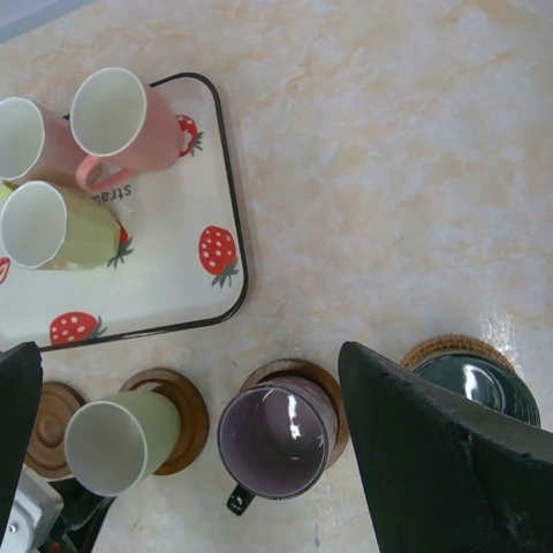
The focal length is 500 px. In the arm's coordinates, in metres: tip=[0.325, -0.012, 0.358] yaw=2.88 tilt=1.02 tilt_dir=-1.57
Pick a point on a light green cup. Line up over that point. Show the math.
Light green cup: at (122, 429)
Where the gripper would land: (338, 337)
Gap right in the image ≈ -0.188 m
Gap up in the image ≈ -0.087 m
Image right, in the arm's axes = (cos(yaw), sin(yaw)) = (cos(2.88), sin(2.88)) = (-0.966, 0.259)
Image up, in the arm's axes = (-sin(yaw), cos(yaw)) = (-0.259, -0.966)
Move = gap right × image right + gap up × image up = -0.188 × (-0.966, 0.259) + (-0.087) × (-0.259, -0.966) = (0.204, 0.035) m
Target = tip + move = (0.325, -0.012) + (0.204, 0.035) = (0.529, 0.023) m
Length of the move = √(0.204² + 0.035²) = 0.207 m
Lined up before moving (within 0.02 m)? 0.207 ≥ 0.02, so no
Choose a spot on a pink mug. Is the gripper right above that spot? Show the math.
Pink mug: at (126, 129)
Where the gripper would land: (338, 337)
Gap right in the image ≈ -0.187 m
Gap up in the image ≈ 0.200 m
Image right, in the arm's axes = (cos(yaw), sin(yaw)) = (cos(2.88), sin(2.88)) = (-0.966, 0.259)
Image up, in the arm's axes = (-sin(yaw), cos(yaw)) = (-0.259, -0.966)
Move = gap right × image right + gap up × image up = -0.187 × (-0.966, 0.259) + 0.200 × (-0.259, -0.966) = (0.129, -0.242) m
Target = tip + move = (0.325, -0.012) + (0.129, -0.242) = (0.454, -0.254) m
Length of the move = √(0.129² + (-0.242)²) = 0.274 m
Lined up (within 0.02 m)? 0.274 ≥ 0.02, so no
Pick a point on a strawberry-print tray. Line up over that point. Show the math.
Strawberry-print tray: at (171, 287)
Where the gripper would land: (338, 337)
Gap right in the image ≈ -0.172 m
Gap up in the image ≈ 0.051 m
Image right, in the arm's axes = (cos(yaw), sin(yaw)) = (cos(2.88), sin(2.88)) = (-0.966, 0.259)
Image up, in the arm's axes = (-sin(yaw), cos(yaw)) = (-0.259, -0.966)
Move = gap right × image right + gap up × image up = -0.172 × (-0.966, 0.259) + 0.051 × (-0.259, -0.966) = (0.153, -0.094) m
Target = tip + move = (0.325, -0.012) + (0.153, -0.094) = (0.478, -0.106) m
Length of the move = √(0.153² + (-0.094)²) = 0.180 m
Lined up before moving (within 0.02 m)? 0.180 ≥ 0.02, so no
